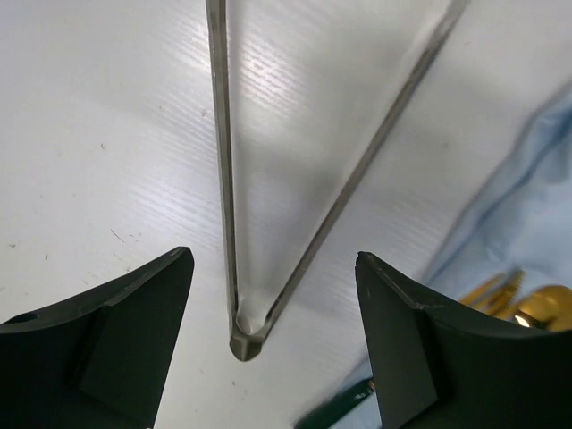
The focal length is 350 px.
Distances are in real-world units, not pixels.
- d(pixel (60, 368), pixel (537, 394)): 79 mm
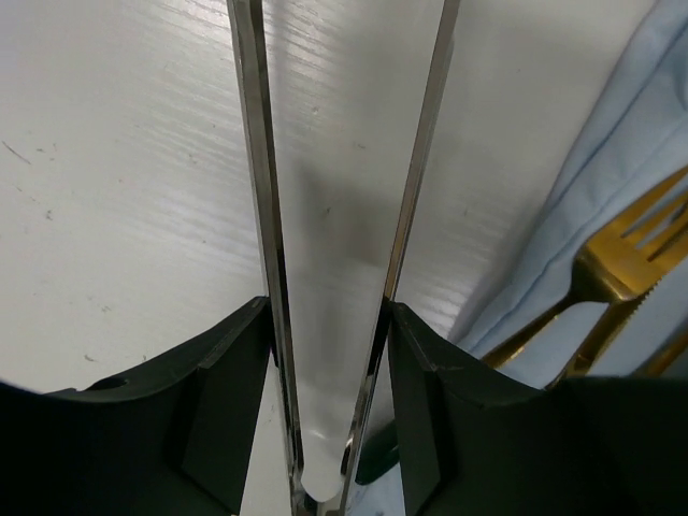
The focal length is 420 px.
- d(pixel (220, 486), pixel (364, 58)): 126 mm
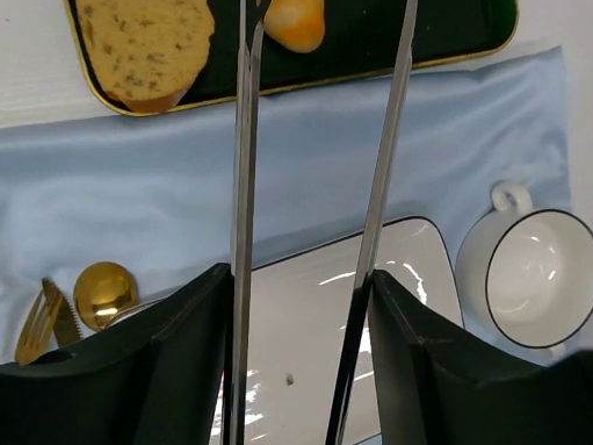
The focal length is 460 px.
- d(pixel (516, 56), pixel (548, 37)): 38 mm
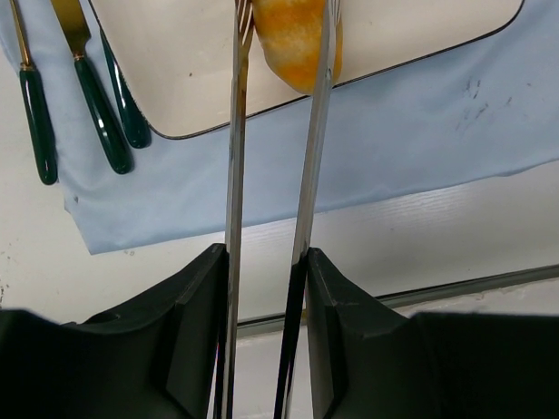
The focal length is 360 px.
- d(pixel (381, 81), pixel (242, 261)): 173 mm
